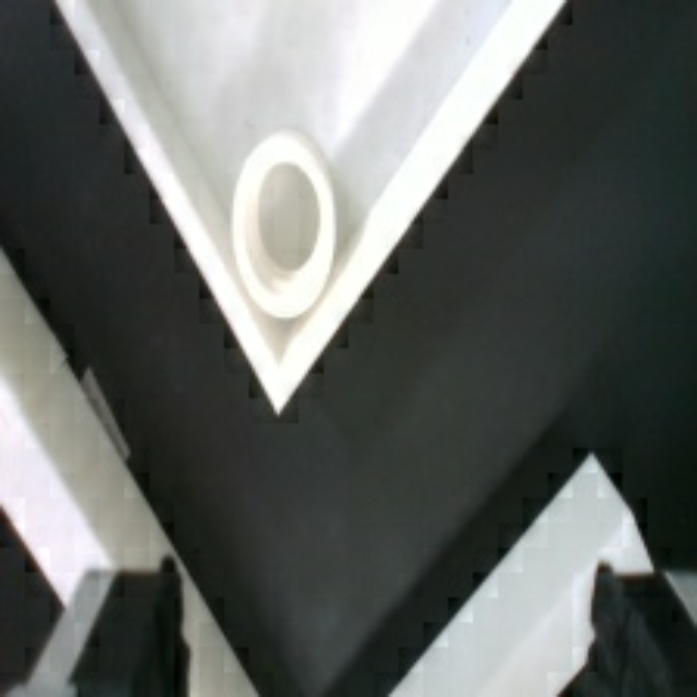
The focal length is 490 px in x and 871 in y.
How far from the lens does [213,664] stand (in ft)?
0.609

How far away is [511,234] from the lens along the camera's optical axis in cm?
18.8

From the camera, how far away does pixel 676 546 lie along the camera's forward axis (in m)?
0.212

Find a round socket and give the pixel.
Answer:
[284,225]

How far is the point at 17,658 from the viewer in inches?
8.27

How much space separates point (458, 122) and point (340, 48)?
0.153 feet

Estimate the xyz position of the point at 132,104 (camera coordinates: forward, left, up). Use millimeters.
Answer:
(151, 68, 41)

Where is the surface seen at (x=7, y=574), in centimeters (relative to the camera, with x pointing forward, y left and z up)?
(20.3, 14.3, -5.4)

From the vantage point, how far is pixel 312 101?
177mm

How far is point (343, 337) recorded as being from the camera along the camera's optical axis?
0.629 feet

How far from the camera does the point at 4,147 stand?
6.92 inches

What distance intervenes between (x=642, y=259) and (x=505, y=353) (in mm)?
56

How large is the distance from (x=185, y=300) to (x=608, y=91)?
163 millimetres

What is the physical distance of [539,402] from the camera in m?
0.199

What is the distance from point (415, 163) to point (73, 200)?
12.4cm

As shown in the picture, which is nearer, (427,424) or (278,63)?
(278,63)

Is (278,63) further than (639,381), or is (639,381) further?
(639,381)

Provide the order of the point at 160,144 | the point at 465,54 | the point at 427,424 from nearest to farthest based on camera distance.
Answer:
1. the point at 160,144
2. the point at 465,54
3. the point at 427,424
